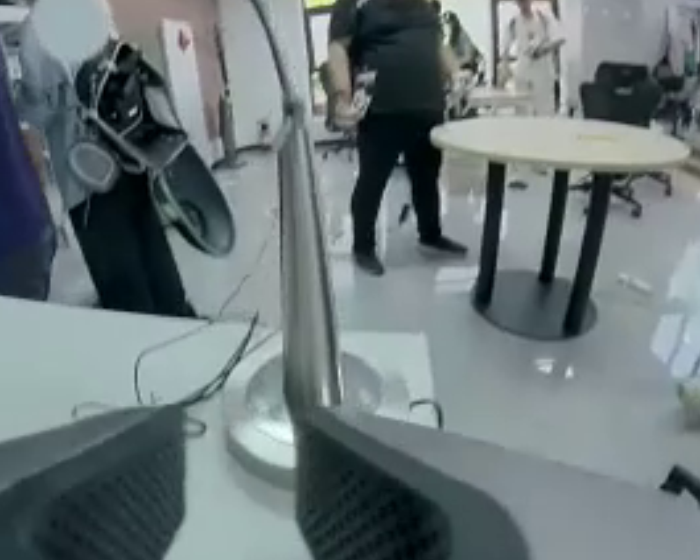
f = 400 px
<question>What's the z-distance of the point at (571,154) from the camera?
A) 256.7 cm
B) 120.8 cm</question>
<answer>B) 120.8 cm</answer>
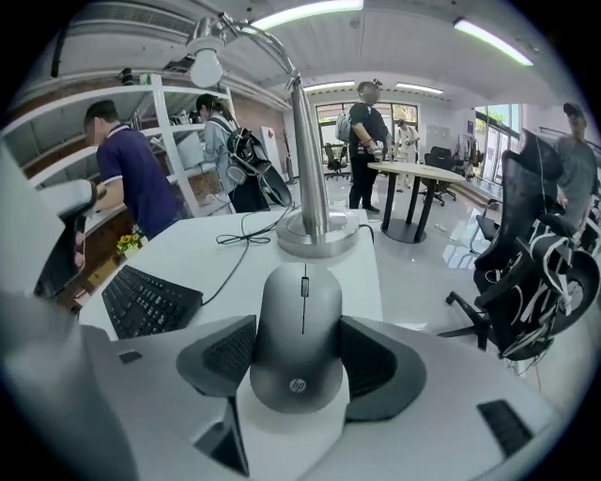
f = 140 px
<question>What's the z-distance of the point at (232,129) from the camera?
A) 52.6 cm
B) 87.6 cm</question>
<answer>B) 87.6 cm</answer>
